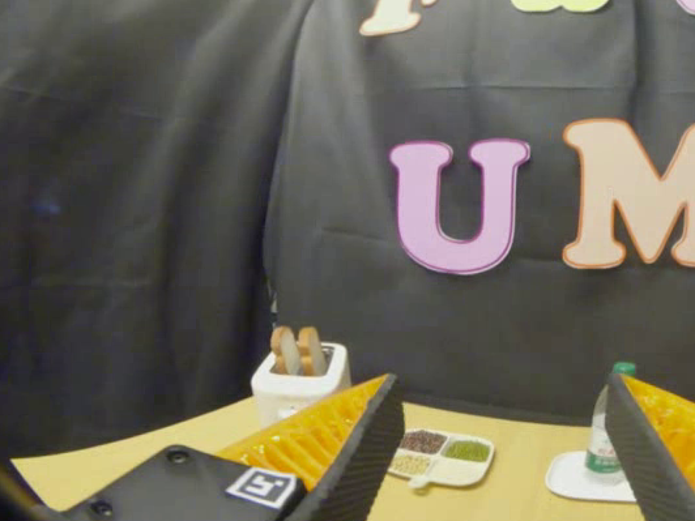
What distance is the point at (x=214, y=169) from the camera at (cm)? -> approx. 107.7 centimetres
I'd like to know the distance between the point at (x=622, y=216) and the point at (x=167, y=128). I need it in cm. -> approx. 106.7 centimetres
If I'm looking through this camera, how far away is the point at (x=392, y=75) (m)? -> approx. 0.969 metres
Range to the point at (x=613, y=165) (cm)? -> approx. 65.9 centimetres
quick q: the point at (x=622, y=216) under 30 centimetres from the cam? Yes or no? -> no
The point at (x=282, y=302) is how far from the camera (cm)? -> approx. 112.3 centimetres
